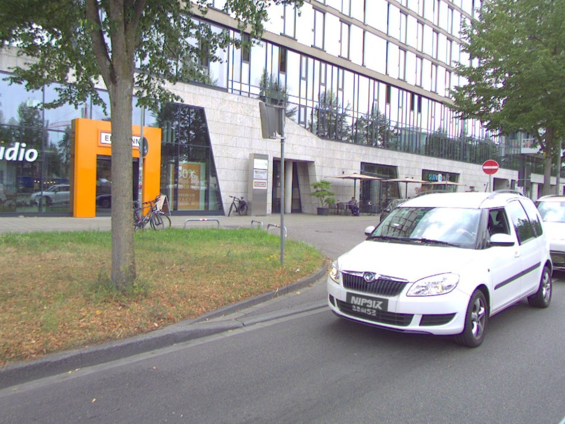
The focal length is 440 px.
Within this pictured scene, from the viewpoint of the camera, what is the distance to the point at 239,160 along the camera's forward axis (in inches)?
961

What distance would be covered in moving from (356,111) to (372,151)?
3409mm

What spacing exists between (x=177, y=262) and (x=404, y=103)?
33.6 m

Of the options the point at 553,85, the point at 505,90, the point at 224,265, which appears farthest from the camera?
the point at 505,90

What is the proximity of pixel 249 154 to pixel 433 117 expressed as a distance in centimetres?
2357

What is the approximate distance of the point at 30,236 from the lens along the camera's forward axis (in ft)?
31.7

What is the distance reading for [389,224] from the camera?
6526 mm

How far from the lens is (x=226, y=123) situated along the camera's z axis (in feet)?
77.4

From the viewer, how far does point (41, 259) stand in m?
7.68

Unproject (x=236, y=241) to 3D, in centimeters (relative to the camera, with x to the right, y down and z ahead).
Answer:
(-126, 78, 1198)

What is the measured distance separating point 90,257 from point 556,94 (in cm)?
1775

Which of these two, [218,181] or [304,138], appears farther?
[304,138]

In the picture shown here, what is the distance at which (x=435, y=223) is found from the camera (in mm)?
7422

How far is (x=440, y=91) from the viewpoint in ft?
139

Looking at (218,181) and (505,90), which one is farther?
(218,181)

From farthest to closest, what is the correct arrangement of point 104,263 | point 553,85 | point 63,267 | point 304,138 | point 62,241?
1. point 304,138
2. point 553,85
3. point 62,241
4. point 63,267
5. point 104,263

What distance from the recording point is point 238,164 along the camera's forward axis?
24397 millimetres

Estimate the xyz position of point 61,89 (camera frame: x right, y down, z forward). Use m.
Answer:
(-4.15, -2.23, 7.78)

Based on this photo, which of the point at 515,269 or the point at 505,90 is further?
the point at 505,90

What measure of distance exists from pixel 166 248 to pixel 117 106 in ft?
15.0

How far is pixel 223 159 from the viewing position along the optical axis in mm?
23569

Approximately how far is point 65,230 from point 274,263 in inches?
260

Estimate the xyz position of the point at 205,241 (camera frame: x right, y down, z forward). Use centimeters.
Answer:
(-206, 75, 1164)
